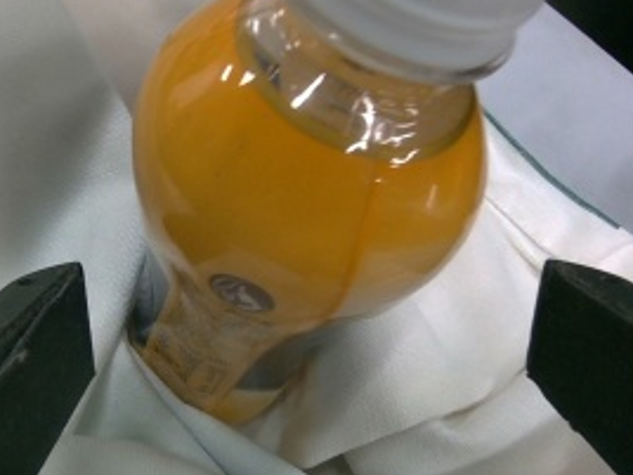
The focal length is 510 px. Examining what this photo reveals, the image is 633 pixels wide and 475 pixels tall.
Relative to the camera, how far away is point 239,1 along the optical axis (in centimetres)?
7.4

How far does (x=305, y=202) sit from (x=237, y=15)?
0.03 m

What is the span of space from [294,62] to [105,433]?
4.71 inches

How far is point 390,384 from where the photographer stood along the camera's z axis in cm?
14.6

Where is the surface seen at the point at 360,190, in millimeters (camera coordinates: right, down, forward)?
(6, -6, 69)

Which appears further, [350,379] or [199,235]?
[350,379]

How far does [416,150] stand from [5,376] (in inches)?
2.41

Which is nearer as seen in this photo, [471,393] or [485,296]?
[471,393]

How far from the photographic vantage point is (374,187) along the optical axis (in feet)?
0.23

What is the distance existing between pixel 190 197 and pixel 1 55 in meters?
0.09

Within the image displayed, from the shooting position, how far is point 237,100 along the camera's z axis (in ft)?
0.22

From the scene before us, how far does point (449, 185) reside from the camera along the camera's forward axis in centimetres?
7.5

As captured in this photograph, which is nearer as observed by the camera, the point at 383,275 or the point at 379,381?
the point at 383,275

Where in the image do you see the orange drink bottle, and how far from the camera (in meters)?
(296, 206), 0.069 meters

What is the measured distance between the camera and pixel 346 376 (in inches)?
5.90

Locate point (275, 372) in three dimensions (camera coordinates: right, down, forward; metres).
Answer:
(-0.012, 0.038, 0.143)

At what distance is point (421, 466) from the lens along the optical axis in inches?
5.76

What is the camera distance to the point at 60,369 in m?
0.07
